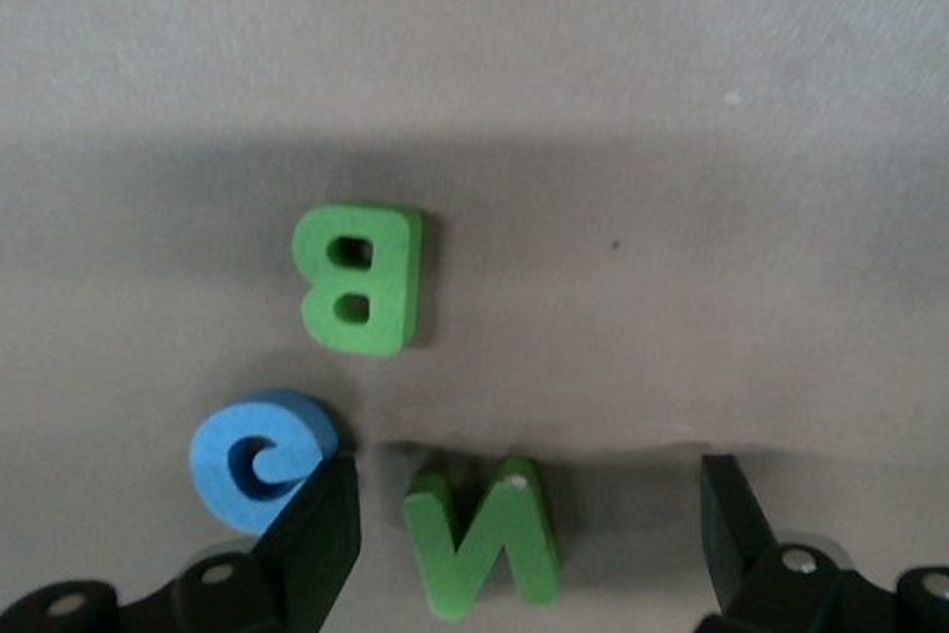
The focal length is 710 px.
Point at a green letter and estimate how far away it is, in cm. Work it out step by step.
Location: (511, 521)
Opposite edges: (416, 550), (549, 526)
Size in the image = √((549 - 416)² + (550 - 526)²) = 135 px
Real size ≈ 3.0 cm
Depth = focal length × real size / size in the image = 710 × 3.0 / 135 = 15.8 cm
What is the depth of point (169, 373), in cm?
16.0
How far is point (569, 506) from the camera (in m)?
0.158
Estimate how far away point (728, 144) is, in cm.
14.4
